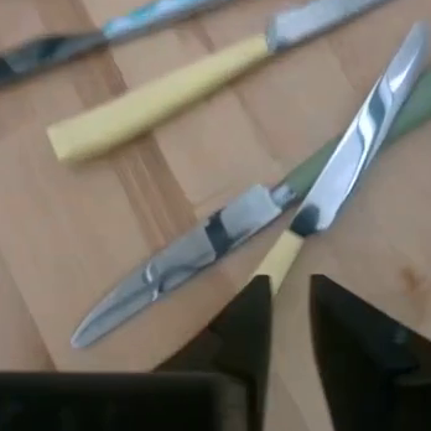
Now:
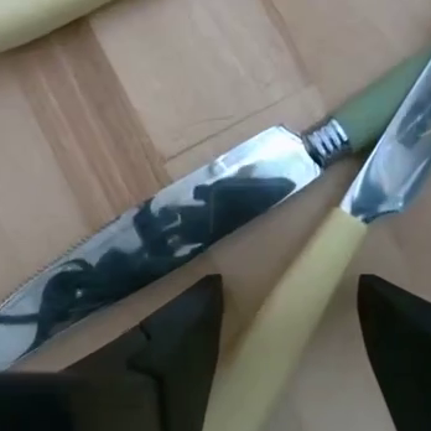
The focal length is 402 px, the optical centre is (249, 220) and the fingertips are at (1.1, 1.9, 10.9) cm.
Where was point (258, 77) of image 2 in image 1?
[246, 157]
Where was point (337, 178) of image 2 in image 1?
[288, 215]
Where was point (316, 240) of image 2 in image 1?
[272, 251]
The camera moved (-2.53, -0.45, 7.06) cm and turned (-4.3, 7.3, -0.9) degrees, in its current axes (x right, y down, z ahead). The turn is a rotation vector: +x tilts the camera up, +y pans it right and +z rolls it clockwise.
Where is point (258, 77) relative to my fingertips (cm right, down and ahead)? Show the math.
Same point in image 1: (246, 157)
Lens distortion: small
Without the rotation = (246, 157) rotated by (4.3, -7.3, 0.9) degrees = (195, 124)
Parallax in x = 195 - 258 = -63 px
Pixels from centre = 195 - 249 = -54 px
Depth = (focal length * move right - pixels from centre * move ahead) / parallax = (402 * (-2.53) - (-54) * 7.06) / (-63) = (-1017.06 - (-381.24)) / (-63) = -635.82 / (-63) = 10.1 cm
Right of the camera = (x - centre x) * depth / focal length = (258 - 249) * 10.1 / 402 = 0.2 cm
Down from the camera = (y - centre y) * depth / focal length = (77 - 220) * 10.1 / 402 = -3.6 cm
Offset = (right, down, depth) - fingertips = (0.2, -3.6, 10.1) - (1.1, 1.9, 10.9) = (-0.9, -5.5, -0.8) cm
Is that point where the fingertips would close? no
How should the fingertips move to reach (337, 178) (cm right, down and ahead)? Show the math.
Same point in image 1: (288, 215)
Lens distortion: small
Without the rotation = (288, 215) rotated by (4.3, -7.3, 0.9) degrees = (237, 185)
Parallax in x = 237 - 337 = -100 px
Pixels from centre = 237 - 249 = -12 px
Depth = (focal length * move right - pixels from centre * move ahead) / parallax = (402 * (-2.53) - (-12) * 7.06) / (-100) = (-1017.06 - (-84.72)) / (-100) = -932.34 / (-100) = 9.3 cm
Right of the camera = (x - centre x) * depth / focal length = (337 - 249) * 9.3 / 402 = 2.0 cm
Down from the camera = (y - centre y) * depth / focal length = (178 - 220) * 9.3 / 402 = -1.0 cm
Offset = (right, down, depth) - fingertips = (2.0, -1.0, 9.3) - (1.1, 1.9, 10.9) = (0.9, -2.9, -1.6) cm
Is that point where the fingertips would close? no
